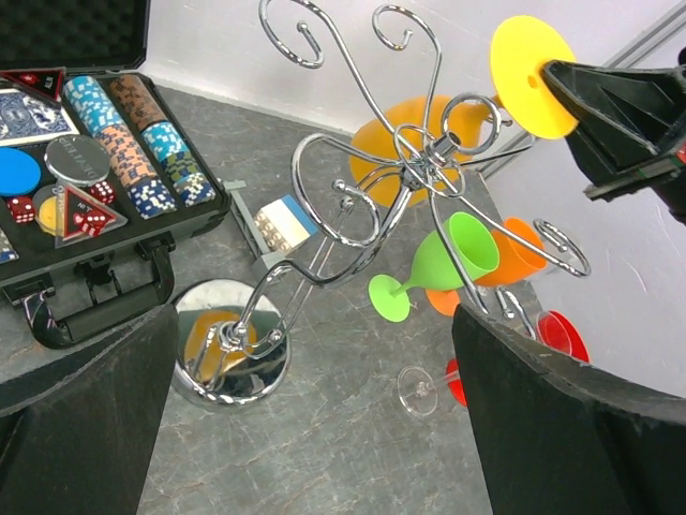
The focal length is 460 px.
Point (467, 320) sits 136 mm from the camera.
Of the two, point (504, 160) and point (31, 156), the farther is point (504, 160).
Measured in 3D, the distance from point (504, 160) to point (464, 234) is 516 mm.
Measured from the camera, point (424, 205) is 854 mm away.
